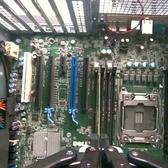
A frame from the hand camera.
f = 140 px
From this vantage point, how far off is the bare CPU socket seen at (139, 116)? 23.6 cm
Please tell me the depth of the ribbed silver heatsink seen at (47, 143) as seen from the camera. 23.7 cm
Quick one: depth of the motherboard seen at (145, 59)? 24.1 cm
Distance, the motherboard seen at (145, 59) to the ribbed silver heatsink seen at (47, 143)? 22.5 cm
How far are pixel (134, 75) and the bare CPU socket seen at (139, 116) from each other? 7.2 cm
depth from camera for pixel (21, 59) 25.0 cm
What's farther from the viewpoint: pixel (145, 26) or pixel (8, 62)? pixel (8, 62)
